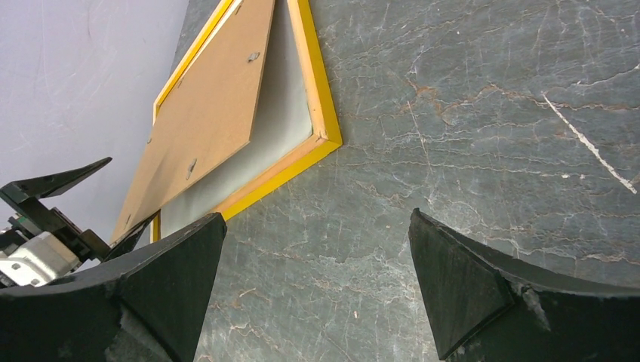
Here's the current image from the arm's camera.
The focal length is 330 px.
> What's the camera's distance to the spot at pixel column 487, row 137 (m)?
0.205
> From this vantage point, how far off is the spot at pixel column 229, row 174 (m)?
0.425
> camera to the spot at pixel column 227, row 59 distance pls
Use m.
0.422
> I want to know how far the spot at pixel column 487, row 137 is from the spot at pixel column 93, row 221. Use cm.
85.3
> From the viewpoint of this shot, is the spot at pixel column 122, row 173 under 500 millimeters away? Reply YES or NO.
NO
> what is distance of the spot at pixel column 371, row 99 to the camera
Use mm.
278
